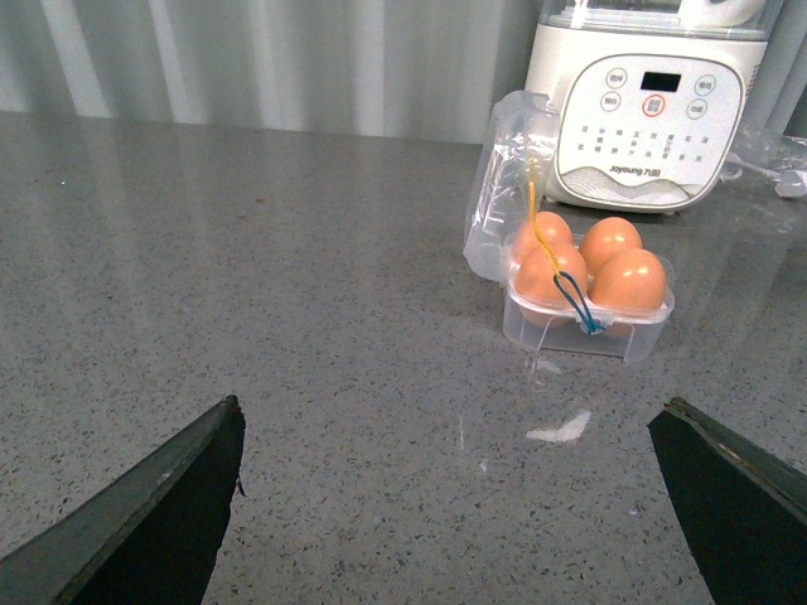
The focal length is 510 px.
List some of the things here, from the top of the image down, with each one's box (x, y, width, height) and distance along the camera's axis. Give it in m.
1. clear plastic container: [464, 91, 211, 271], 0.280 m
2. clear plastic bag: [721, 122, 86, 76], 0.647 m
3. orange egg: [511, 210, 63, 53], 0.329 m
4. orange egg: [579, 217, 63, 59], 0.334 m
5. orange egg: [514, 242, 74, 67], 0.303 m
6. orange egg: [589, 248, 78, 66], 0.295 m

